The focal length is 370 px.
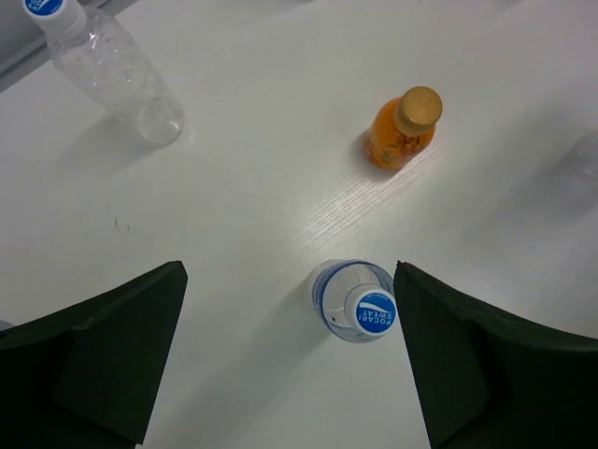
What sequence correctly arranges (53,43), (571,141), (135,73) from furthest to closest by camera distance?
(571,141) → (135,73) → (53,43)

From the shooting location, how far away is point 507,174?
0.451m

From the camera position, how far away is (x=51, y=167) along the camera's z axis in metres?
0.433

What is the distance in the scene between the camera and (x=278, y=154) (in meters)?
0.444

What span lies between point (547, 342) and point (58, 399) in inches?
3.76

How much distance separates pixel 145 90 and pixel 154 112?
4.4 centimetres

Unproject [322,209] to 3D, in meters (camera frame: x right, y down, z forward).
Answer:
(0.024, -0.019, 0.438)

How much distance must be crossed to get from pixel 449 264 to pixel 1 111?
571mm

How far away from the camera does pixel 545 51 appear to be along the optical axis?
0.471m

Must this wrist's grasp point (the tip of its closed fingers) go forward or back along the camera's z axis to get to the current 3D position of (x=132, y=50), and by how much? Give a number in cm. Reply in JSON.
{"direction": "forward", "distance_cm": 15.4}

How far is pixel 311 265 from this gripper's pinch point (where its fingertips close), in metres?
0.284

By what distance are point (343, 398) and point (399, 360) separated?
0.078 meters

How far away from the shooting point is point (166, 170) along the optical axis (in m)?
0.438

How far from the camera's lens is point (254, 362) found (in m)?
0.417

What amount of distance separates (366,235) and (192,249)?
20.6cm

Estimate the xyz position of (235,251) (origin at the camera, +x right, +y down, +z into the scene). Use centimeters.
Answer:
(-7.8, 3.1, 43.0)

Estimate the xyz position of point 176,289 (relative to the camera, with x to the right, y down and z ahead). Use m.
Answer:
(-0.049, 0.025, 0.141)

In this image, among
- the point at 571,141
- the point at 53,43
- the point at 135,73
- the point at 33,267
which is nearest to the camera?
the point at 53,43

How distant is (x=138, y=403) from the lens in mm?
110

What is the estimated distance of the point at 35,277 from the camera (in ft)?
1.376

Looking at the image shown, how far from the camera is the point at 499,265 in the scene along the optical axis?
1.436 ft

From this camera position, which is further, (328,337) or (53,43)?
(328,337)

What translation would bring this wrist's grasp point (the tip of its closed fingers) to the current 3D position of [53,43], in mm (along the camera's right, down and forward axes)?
(-173, -149, 113)

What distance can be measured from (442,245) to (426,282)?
13.68 inches

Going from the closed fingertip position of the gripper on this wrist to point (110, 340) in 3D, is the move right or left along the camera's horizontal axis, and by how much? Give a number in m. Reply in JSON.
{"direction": "left", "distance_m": 0.043}

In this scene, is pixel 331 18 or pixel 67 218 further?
pixel 331 18

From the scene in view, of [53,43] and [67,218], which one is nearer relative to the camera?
[53,43]
